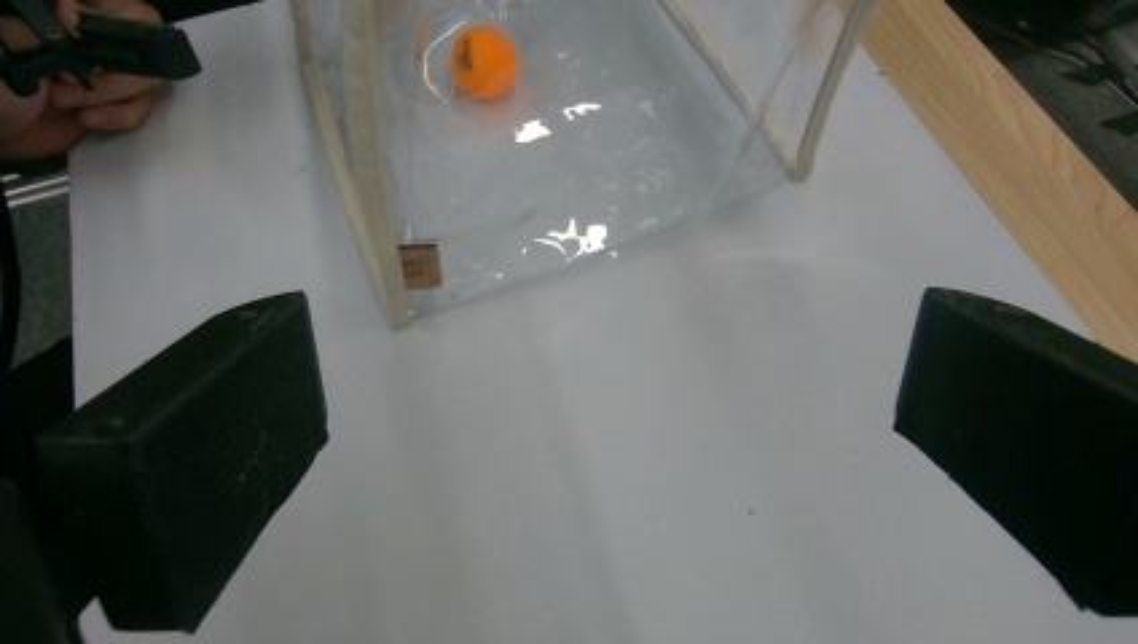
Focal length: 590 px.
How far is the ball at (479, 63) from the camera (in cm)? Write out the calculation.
Actual size: about 4.0 cm
Edges: (452, 63), (516, 63)
Size in pixels = 516 - 452 = 64 px
Depth = focal length * actual size / size in pixels = 590 * 4.0 / 64 = 36.9 cm
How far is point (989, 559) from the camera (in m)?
0.26
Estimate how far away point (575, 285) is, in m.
0.31
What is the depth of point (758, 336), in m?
0.30
